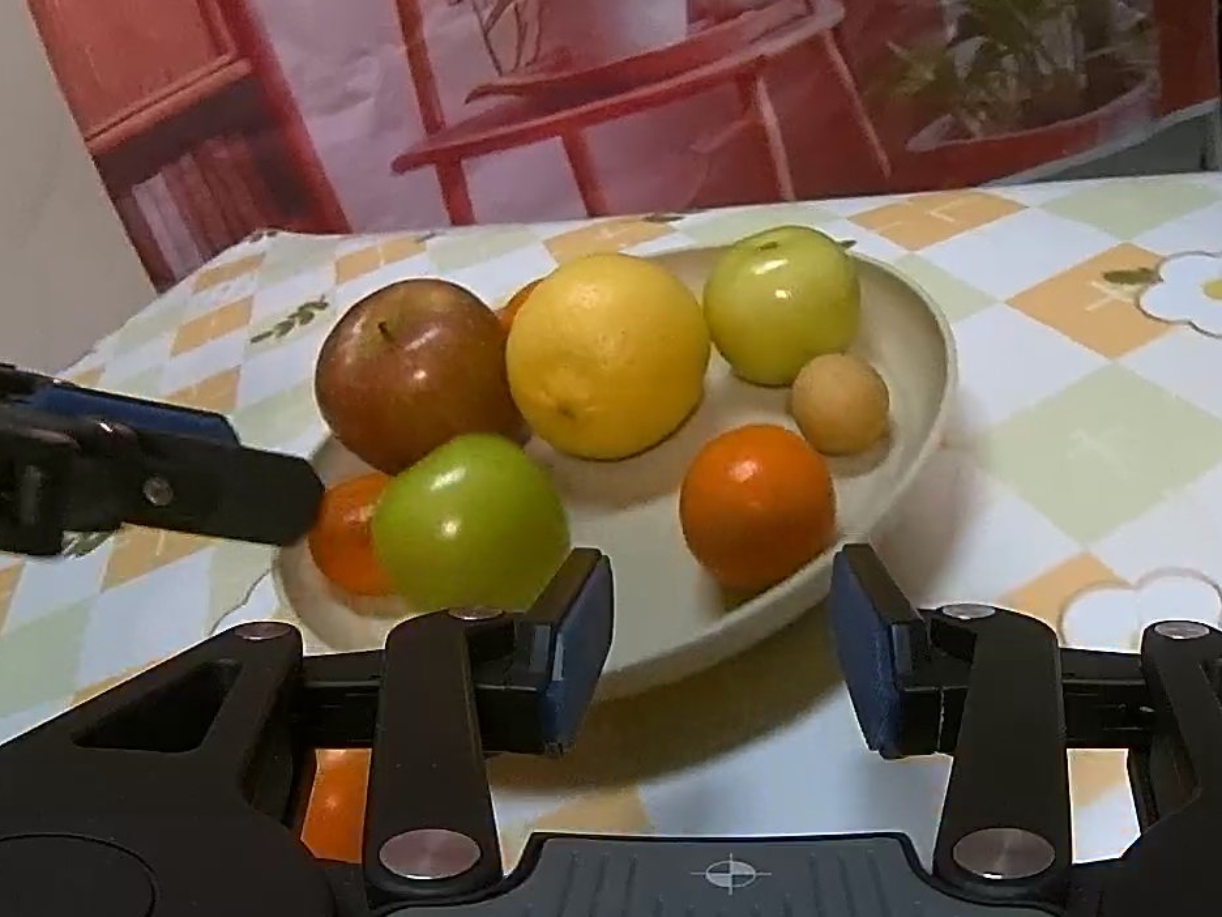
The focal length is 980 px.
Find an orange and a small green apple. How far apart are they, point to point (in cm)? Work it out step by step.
Orange: pixel (760, 497), depth ≈ 20.6 cm
Small green apple: pixel (470, 525), depth ≈ 22.0 cm
Difference in the image plane ≈ 6.7 cm
Depth difference = 22.0 - 20.6 = 1.4 cm
Total distance = √(difference in the image plane² + depth difference²) = √(6.7² + 1.4²) = 6.8 cm
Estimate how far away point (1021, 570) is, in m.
0.21
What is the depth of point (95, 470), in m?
0.14
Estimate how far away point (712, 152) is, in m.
0.97
